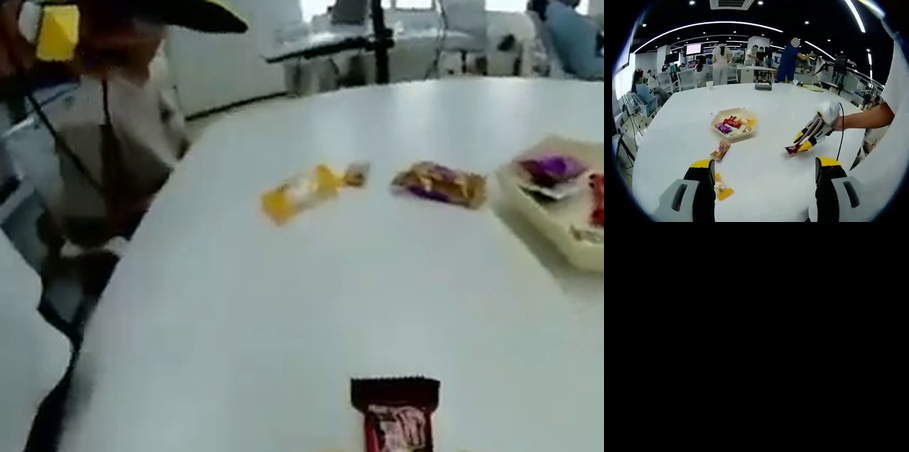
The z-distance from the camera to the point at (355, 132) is 50.0 cm.
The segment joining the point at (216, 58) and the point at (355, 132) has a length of 435.0 cm.
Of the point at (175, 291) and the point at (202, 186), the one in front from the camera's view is the point at (175, 291).
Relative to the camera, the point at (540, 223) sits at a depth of 22.5 cm.
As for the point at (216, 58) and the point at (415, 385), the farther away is the point at (216, 58).
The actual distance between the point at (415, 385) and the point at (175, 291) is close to 21.0 cm.
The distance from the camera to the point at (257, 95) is 452.0 cm.
